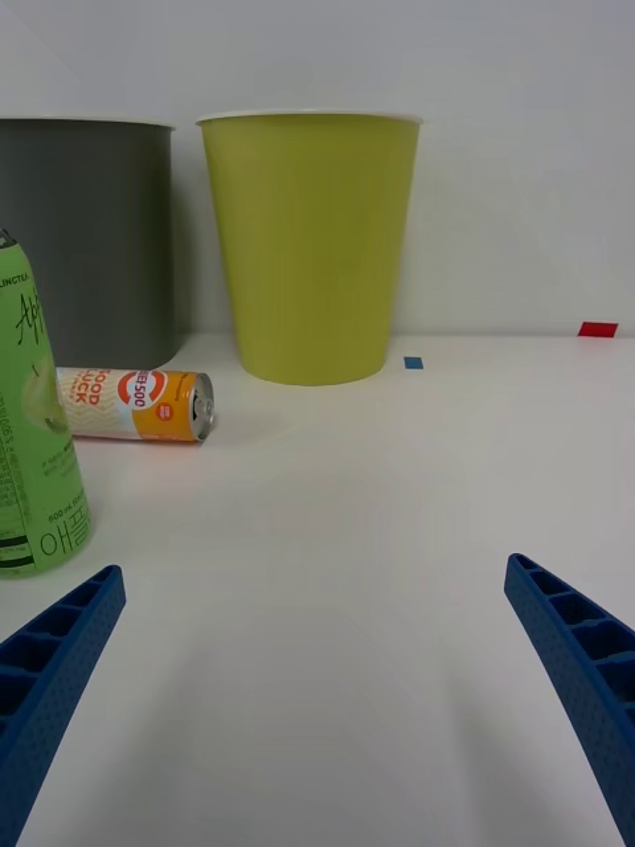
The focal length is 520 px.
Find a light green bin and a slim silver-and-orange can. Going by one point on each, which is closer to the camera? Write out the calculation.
Light green bin: pixel (312, 246), depth ≈ 44.0 cm
Slim silver-and-orange can: pixel (135, 405), depth ≈ 37.4 cm
Compare the depths: 37.4 < 44.0
Closer: slim silver-and-orange can
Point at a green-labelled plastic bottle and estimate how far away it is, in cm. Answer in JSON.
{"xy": [35, 437], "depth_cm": 24.4}
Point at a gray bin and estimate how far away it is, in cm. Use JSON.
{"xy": [87, 246], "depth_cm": 45.7}
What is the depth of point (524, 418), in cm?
43.6
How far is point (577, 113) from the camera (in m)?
0.54
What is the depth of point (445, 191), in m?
0.58
